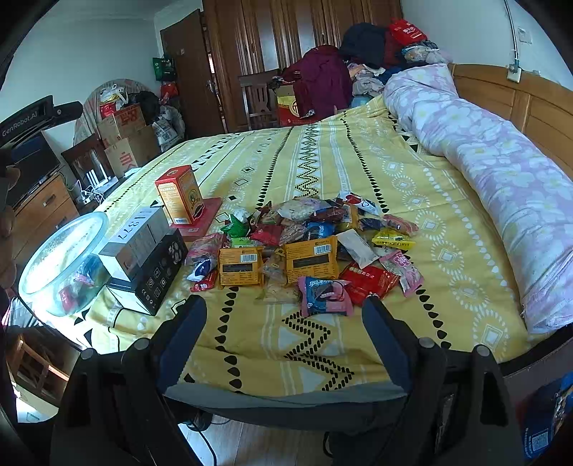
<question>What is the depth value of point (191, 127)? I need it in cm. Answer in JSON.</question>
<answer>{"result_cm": 247.7}</answer>
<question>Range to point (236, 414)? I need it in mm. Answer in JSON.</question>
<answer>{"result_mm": 240}</answer>
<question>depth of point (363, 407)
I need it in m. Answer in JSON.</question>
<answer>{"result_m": 0.218}</answer>
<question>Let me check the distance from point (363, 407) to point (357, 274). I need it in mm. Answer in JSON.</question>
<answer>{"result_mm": 216}</answer>
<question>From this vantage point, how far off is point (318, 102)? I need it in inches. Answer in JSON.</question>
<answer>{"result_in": 56.7}</answer>
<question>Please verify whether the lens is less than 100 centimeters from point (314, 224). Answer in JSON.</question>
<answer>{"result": true}</answer>
